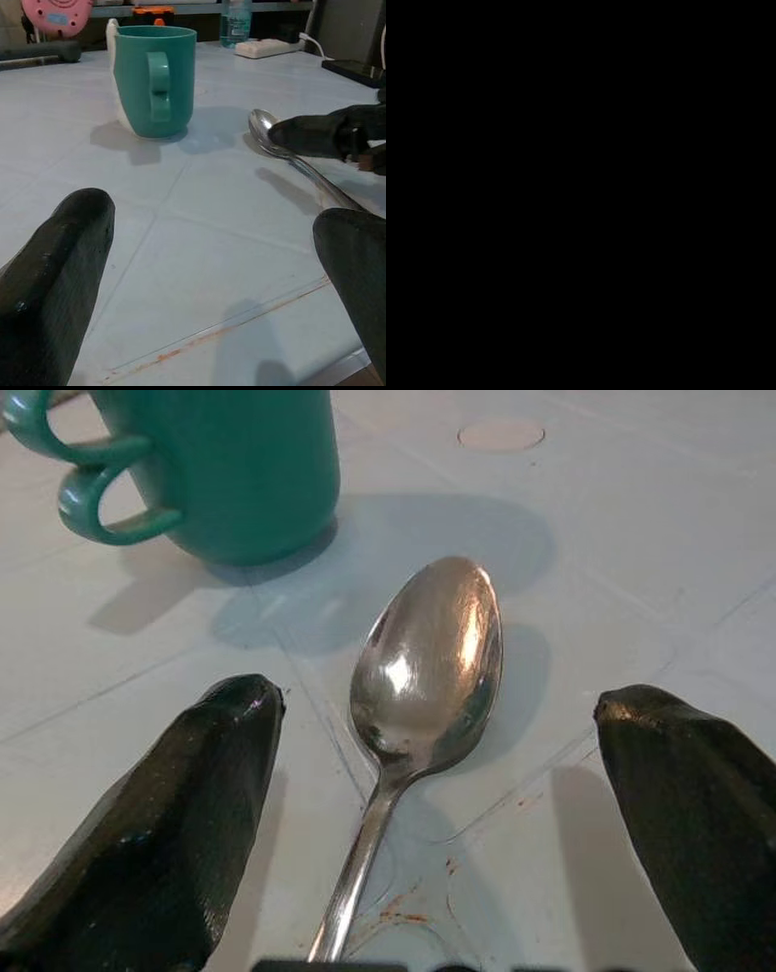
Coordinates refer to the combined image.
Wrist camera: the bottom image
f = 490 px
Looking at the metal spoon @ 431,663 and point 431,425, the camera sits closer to the metal spoon @ 431,663.
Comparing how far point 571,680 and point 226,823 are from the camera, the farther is point 571,680.
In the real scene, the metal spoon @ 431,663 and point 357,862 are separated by 0.051 m, point to point.
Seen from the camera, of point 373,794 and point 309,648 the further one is point 309,648.
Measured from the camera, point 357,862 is 0.113 m away.
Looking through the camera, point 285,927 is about 0.104 m away.
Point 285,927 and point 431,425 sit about 0.274 m from each other.
